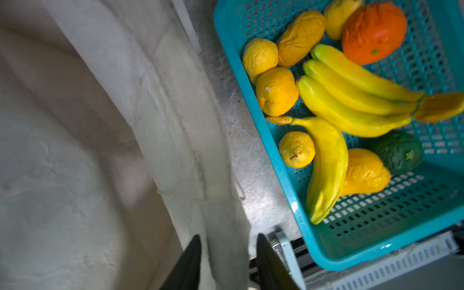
**Question:** Viewing this photo on a small screen that starts at the top and scrolls down, which of the yellow fruit located at <276, 88> or the orange toy fruit located at <376, 26> comes into view first?
**Answer:** the orange toy fruit

**Question:** Tearing strips off a print of this image starting at its top, which of the yellow fruit located at <276, 88> or the orange toy fruit located at <376, 26> is torn away first?
**Answer:** the orange toy fruit

**Question:** If a spotlight sweeping sideways lit the yellow fruit located at <276, 88> first and then the orange toy fruit located at <376, 26>, which way was it moving, right or left?
**Answer:** right

**Question:** Pick the item nearer the photo's left edge: the yellow fruit located at <276, 88> or the orange toy fruit located at <376, 26>?
**Answer:** the yellow fruit

